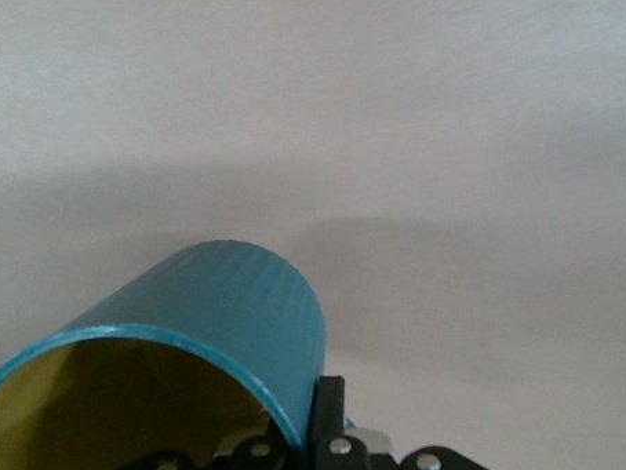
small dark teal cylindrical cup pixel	(200, 353)
